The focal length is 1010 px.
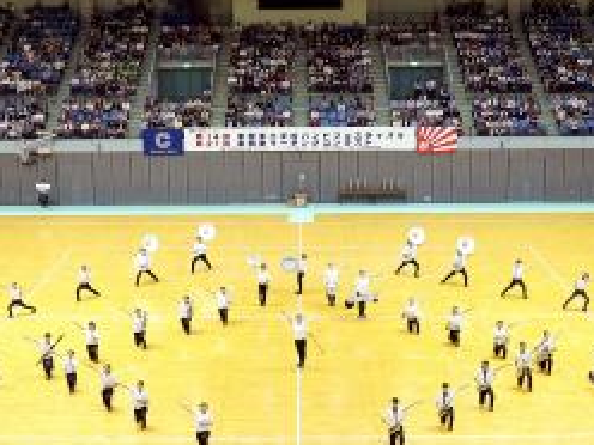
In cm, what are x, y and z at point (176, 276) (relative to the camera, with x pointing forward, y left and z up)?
(3045, 364, -162)

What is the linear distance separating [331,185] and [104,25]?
14657mm

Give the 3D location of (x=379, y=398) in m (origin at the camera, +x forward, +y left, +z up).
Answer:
(20.75, -1.69, -3.61)

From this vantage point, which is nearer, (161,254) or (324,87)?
(161,254)

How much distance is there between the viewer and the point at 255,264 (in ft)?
95.4

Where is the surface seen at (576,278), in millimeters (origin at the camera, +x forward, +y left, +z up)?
(29942, -8235, -1662)

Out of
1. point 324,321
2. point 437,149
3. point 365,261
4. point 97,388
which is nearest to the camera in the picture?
point 97,388

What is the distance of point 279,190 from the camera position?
42719mm

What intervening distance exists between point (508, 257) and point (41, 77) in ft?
78.0

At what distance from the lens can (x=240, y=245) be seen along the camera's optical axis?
34489 mm

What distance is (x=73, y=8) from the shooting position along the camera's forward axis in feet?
165

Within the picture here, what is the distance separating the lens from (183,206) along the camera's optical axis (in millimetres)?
42386

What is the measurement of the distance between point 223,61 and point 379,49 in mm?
7320

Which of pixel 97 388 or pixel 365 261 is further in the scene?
pixel 365 261

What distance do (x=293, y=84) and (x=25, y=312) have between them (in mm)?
21971

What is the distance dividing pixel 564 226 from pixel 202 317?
56.6 feet

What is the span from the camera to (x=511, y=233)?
1443 inches

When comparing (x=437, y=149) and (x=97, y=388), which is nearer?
(x=97, y=388)

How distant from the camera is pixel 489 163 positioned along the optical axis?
42420 millimetres

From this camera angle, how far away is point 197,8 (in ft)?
164

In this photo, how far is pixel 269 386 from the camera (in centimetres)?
2138

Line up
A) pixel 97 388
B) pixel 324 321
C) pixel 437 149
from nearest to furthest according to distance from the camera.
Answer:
pixel 97 388 < pixel 324 321 < pixel 437 149

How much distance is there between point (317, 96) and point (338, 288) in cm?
1808
